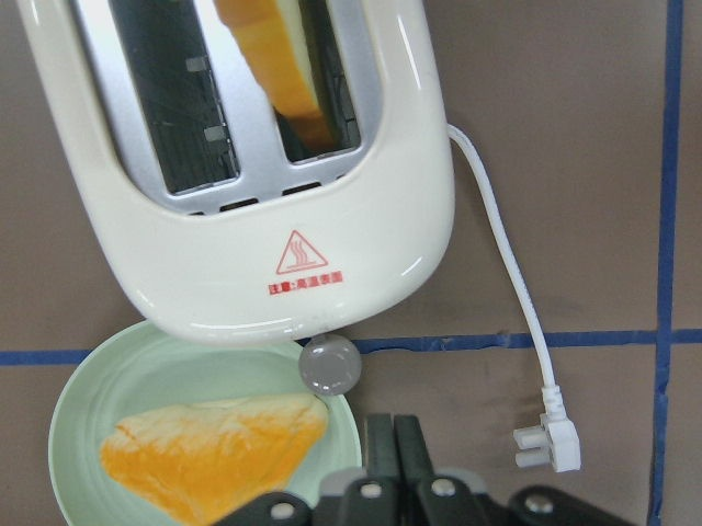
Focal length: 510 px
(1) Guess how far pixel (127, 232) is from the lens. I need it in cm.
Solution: 17.0 cm from the camera.
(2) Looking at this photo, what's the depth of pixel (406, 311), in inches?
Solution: 13.2 in.
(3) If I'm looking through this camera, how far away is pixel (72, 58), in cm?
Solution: That's 16.3 cm.
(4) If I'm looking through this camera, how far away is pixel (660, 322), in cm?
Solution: Estimated at 33.6 cm.
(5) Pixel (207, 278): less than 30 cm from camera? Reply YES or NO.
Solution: YES
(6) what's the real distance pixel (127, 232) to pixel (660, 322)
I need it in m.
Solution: Close to 0.329 m.
